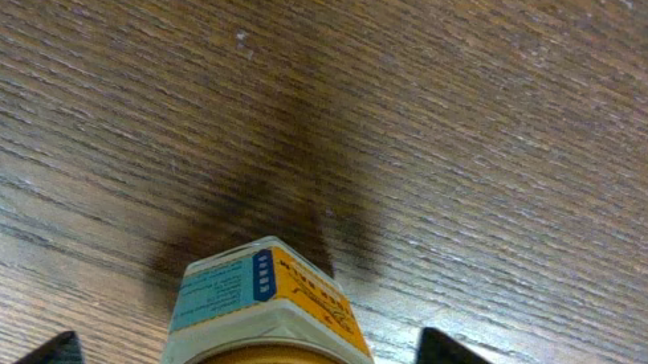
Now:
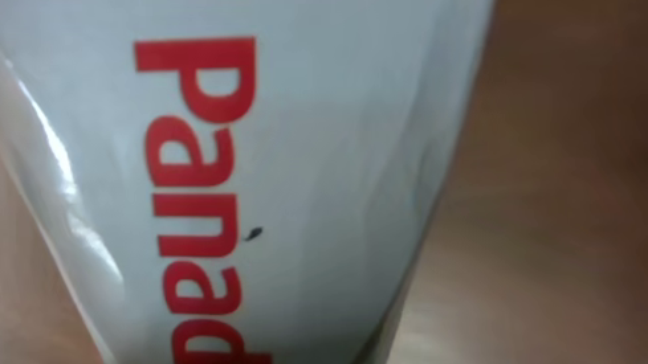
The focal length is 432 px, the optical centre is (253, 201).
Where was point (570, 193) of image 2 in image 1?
out of view
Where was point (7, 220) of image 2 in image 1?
out of view
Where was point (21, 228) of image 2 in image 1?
out of view
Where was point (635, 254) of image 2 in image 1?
out of view
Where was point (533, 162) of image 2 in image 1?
out of view
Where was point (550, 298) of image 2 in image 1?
out of view
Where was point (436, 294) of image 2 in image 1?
out of view
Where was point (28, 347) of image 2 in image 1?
out of view
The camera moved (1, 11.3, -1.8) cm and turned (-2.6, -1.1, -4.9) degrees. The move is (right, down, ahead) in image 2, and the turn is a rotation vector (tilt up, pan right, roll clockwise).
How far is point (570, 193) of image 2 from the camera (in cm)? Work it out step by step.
In image 1: out of view, so can't triangulate
Estimated depth: about 15.8 cm
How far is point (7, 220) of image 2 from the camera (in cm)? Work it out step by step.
In image 1: out of view, so can't triangulate
Estimated depth: about 17.0 cm
